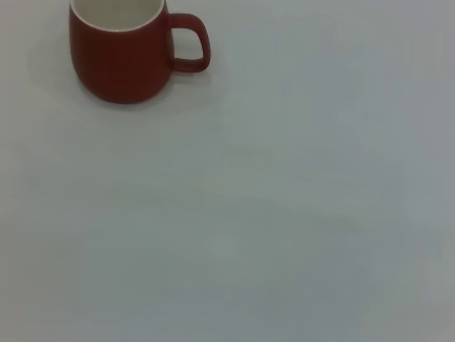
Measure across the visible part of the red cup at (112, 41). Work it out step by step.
True span ~ 9.2 cm
Opposite edges: (72, 63), (168, 12)
Span in the image = sqrt((168 - 72)**2 + (63 - 12)**2) = 109 px
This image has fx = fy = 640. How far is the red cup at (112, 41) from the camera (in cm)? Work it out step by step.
Depth = focal length * true span / span in the image = 640 * 9.2 / 109 = 54.0 cm
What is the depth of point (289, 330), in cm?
45.8
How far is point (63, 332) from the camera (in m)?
0.45
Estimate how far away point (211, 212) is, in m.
0.51
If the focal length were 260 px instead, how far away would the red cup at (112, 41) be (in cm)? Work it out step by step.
Depth = focal length * true span / span in the image = 260 * 9.2 / 109 = 21.9 cm
